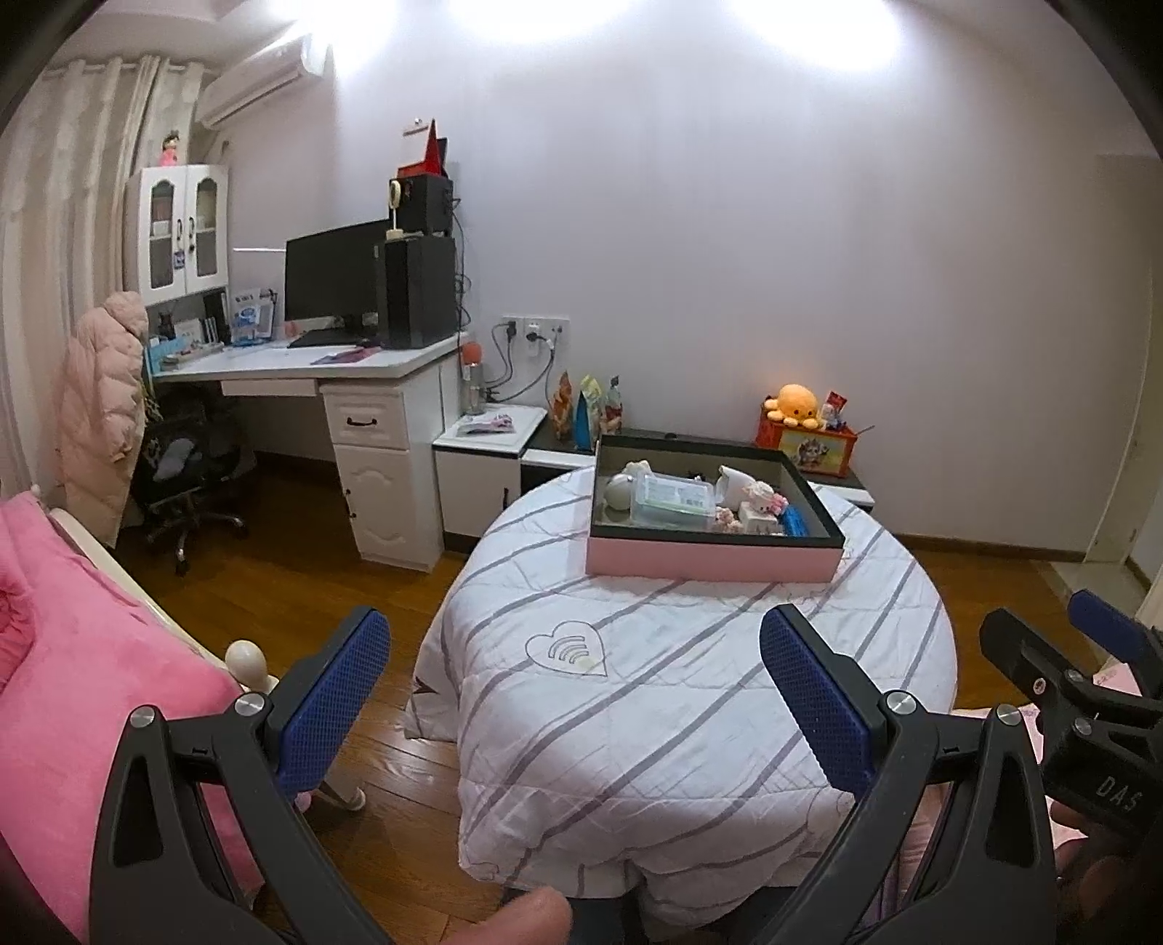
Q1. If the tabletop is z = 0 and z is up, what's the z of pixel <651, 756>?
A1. around 0.000 m

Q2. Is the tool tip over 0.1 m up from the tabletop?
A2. yes

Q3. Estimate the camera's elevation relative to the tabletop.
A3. around 0.301 m

